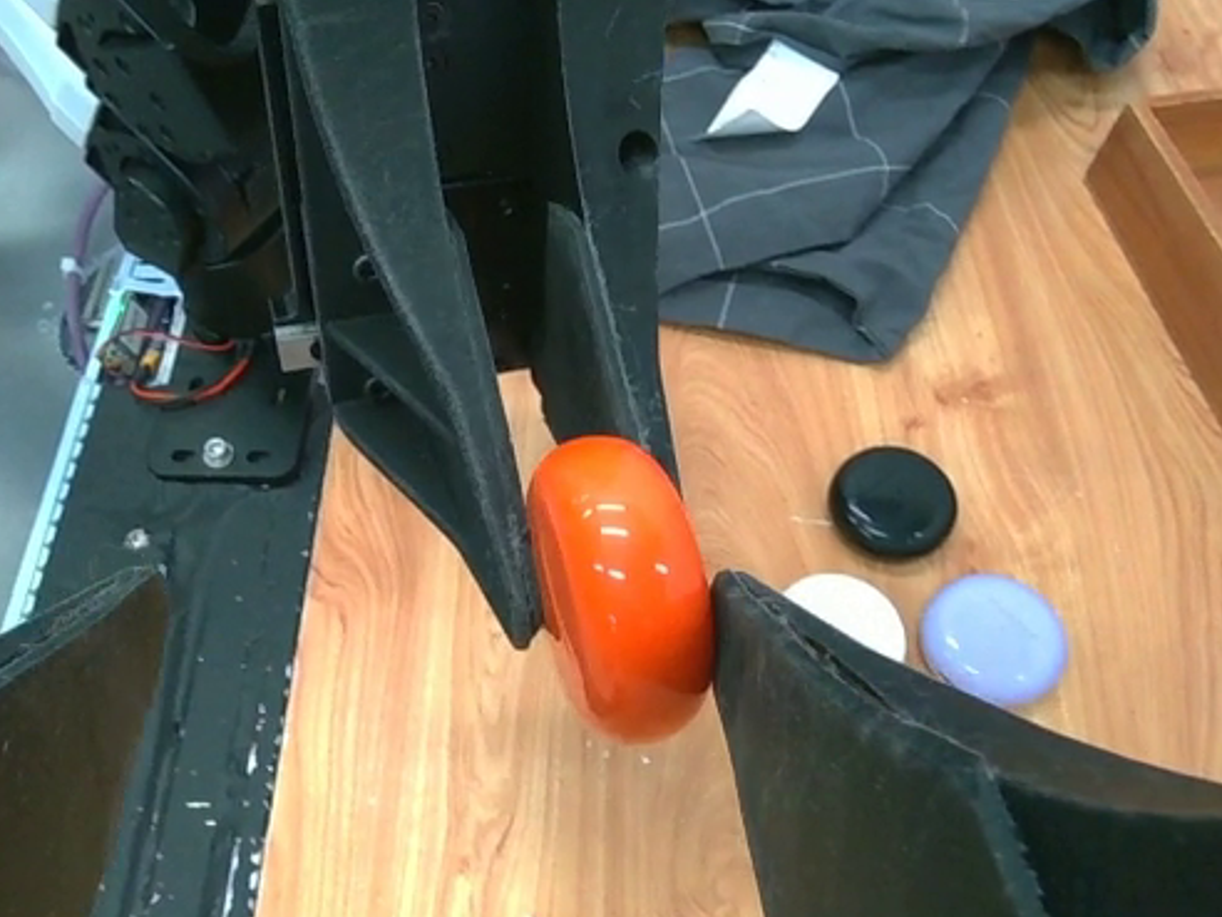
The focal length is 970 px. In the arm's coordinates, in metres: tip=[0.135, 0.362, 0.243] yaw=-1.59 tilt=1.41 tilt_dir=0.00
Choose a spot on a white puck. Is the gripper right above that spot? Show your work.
White puck: at (843, 600)
Going straight down, the gripper lands at: (502, 852)
Offset right in the picture ~ 0.130 m
Offset up in the picture ~ 0.085 m
Picture right, in the arm's axes = (cos(yaw), sin(yaw)) = (cos(-1.59), sin(-1.59)) = (-0.019, -1.000)
Picture up, in the arm's axes = (-sin(yaw), cos(yaw)) = (1.000, -0.019)
Move = offset right * picture right + offset up * picture up = 0.130 * (-0.019, -1.000) + 0.085 * (1.000, -0.019) = (0.083, -0.132) m
Target = tip + move = (0.135, 0.362) + (0.083, -0.132) = (0.218, 0.230) m
Distance to move = sqrt(0.083**2 + (-0.132)**2) = 0.156 m
Lined up (within 0.02 m)? 0.156 >= 0.02, so no
